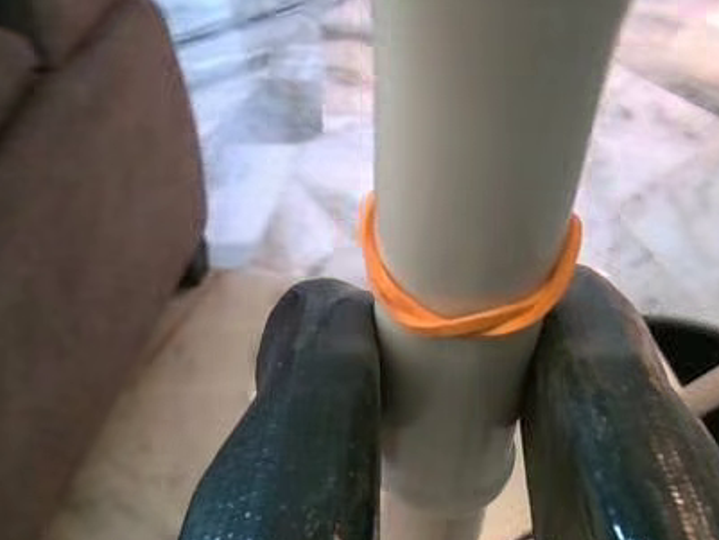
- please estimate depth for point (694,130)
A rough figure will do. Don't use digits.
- one thousand two hundred thirty-seven millimetres
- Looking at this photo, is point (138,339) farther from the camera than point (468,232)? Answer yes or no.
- yes
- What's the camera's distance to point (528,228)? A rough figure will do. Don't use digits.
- sixty-nine millimetres
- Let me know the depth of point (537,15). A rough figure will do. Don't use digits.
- eighty-four millimetres
